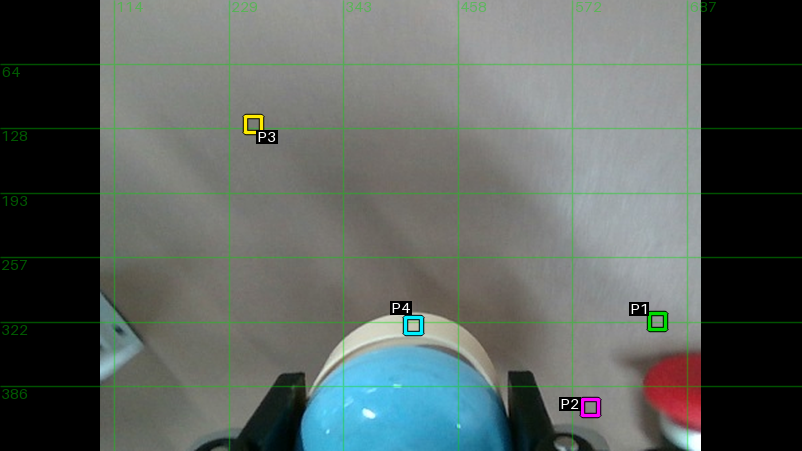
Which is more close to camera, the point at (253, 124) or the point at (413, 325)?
Looking at the point at (253, 124) and the point at (413, 325), the camera sits closer to the point at (413, 325).
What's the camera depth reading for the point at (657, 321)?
The distance from the camera to the point at (657, 321) comes out to 176mm.
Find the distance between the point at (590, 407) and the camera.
By my estimate, the point at (590, 407) is 184mm from the camera.
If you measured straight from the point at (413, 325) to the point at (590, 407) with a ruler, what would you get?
Measured in 3D, the distance from the point at (413, 325) to the point at (590, 407) is 80mm.
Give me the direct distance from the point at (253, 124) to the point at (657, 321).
The distance from the point at (253, 124) to the point at (657, 321) is 160mm.
